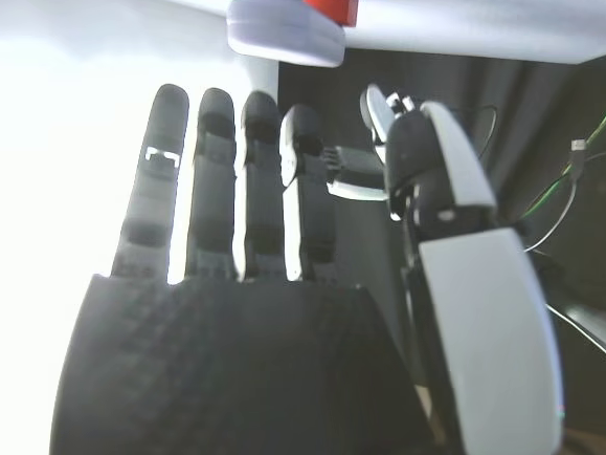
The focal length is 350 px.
the surface at x=514, y=123 distance from lens: 0.907 m
farther object (the surface at x=454, y=104 | the surface at x=113, y=25): the surface at x=454, y=104
distance from camera to the surface at x=22, y=7: 0.422 m
distance the surface at x=514, y=123 to the surface at x=599, y=167: 0.239 m
the surface at x=599, y=167 depth value: 0.836 m
the surface at x=124, y=18 depth from viewpoint: 0.509 m
the surface at x=530, y=136 z-depth: 0.899 m
